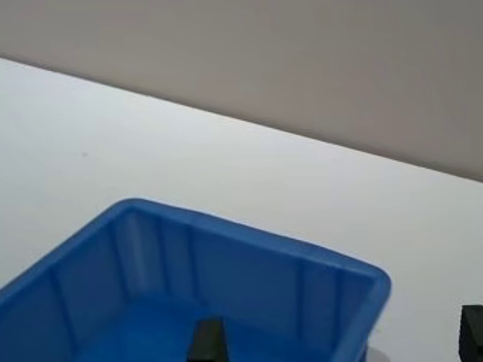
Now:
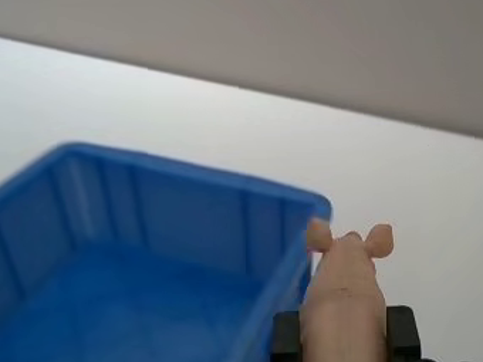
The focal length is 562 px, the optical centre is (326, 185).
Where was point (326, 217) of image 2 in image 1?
[385, 295]
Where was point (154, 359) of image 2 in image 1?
out of view
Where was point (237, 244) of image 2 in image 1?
[291, 310]
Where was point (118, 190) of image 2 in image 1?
[174, 248]
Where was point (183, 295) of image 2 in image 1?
[234, 359]
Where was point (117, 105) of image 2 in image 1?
[172, 148]
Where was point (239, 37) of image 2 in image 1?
[295, 84]
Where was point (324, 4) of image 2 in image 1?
[383, 56]
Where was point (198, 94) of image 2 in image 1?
[252, 139]
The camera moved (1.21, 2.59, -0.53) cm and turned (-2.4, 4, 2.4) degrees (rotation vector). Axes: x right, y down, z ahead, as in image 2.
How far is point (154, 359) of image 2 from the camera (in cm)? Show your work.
Match in image 1: out of view, so can't triangulate
Depth by eye ≈ 30.0 cm
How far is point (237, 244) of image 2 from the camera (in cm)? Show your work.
Match in image 1: (291, 310)
Lens distortion: small
Corrected for the turn = (291, 310) rotated by (2.4, -4, -2.4) degrees = (257, 288)
Shift in y = 288 - 244 = 44 px
Pixels from centre = 288 - 185 = 103 px
Depth = (focal length · move down - pixels from centre · move ahead) / shift = (562 · 2.59 - 103 · (-0.53)) / 44 = (1455.58 - (-54.59)) / 44 = 1510.17 / 44 = 34.3 cm
